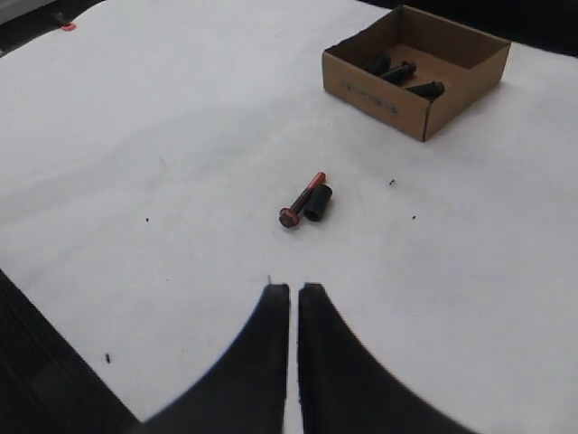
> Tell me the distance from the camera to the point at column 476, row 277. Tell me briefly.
I'd say 35.6 cm.
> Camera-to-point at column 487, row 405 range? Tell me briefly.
29.1 cm or so.
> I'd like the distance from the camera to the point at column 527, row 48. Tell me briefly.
Its depth is about 56.7 cm.
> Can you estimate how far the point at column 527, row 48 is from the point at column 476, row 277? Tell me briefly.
Around 36.3 cm, point to point.
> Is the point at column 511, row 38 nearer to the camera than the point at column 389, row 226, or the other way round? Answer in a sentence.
It looks like the point at column 389, row 226 is nearer.
